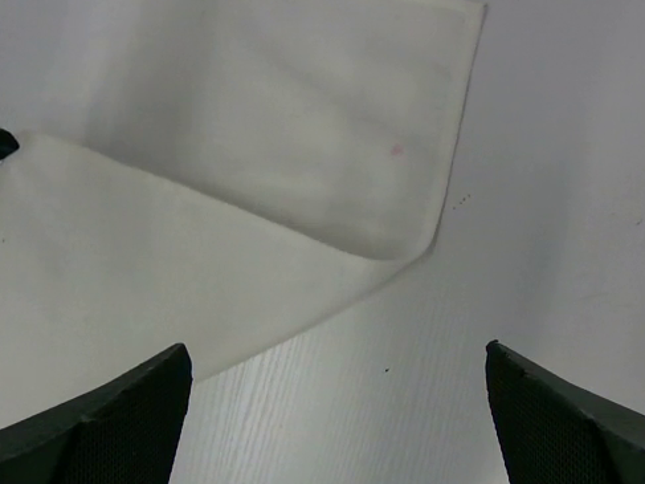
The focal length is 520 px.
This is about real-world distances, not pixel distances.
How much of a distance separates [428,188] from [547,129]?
83 mm

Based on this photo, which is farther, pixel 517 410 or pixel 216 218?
pixel 216 218

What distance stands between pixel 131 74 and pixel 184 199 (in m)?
0.111

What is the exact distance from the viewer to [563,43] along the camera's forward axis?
1.087 feet

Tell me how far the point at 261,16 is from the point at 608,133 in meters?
0.253

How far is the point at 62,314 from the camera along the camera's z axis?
0.408m

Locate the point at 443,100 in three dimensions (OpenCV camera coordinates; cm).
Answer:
(8.1, -9.4, 34.8)

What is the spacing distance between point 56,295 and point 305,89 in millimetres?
251

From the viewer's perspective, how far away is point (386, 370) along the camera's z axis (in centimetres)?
33.8

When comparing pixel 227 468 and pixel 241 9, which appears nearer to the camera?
pixel 227 468

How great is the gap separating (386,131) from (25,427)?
0.304 metres

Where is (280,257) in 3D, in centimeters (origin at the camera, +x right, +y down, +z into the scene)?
(-2.9, 1.2, 36.6)

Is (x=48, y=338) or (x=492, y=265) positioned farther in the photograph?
(x=48, y=338)

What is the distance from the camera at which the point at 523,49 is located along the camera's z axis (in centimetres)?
33.8

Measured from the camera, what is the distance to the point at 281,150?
1.228 ft

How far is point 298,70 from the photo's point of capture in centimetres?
37.8

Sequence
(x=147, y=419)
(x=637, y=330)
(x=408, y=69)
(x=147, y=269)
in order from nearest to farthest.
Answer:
(x=147, y=419) < (x=637, y=330) < (x=408, y=69) < (x=147, y=269)

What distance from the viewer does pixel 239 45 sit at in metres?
0.392

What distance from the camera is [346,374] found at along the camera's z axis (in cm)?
34.4

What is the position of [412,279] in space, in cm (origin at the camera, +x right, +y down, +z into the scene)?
(6.0, 2.5, 34.0)

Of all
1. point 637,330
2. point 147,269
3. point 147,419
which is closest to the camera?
point 147,419

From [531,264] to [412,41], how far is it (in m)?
0.170

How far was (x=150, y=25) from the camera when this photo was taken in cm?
41.5
